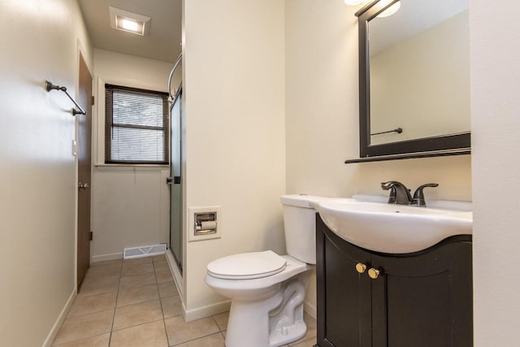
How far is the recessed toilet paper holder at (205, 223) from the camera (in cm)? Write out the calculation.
Edge pixels: (205, 212), (205, 234)
True size ≈ 15.3 cm
Apparent size = 234 - 212 = 22 px
Focal length ≈ 240 px
Distance from the camera = focal length × true size / apparent size = 240 × 15.3 / 22 = 166.9 cm
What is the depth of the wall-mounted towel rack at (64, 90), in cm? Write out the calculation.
Edge pixels: (46, 80), (85, 115)
True size ≈ 28.4 cm
Apparent size = √((85 - 46)² + (115 - 80)²) = 52 px
Distance from the camera = focal length × true size / apparent size = 240 × 28.4 / 52 = 131.1 cm
